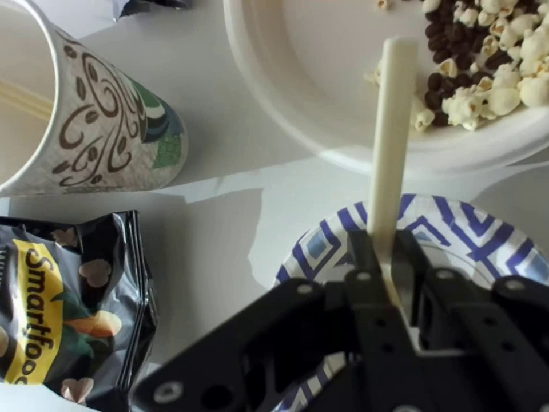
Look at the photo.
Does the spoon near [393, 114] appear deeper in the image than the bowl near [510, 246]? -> No
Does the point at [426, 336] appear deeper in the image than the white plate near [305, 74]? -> No
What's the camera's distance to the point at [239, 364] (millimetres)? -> 92mm
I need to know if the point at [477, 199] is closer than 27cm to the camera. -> Yes
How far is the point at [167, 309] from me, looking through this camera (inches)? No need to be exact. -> 11in
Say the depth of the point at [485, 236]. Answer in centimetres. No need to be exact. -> 19cm
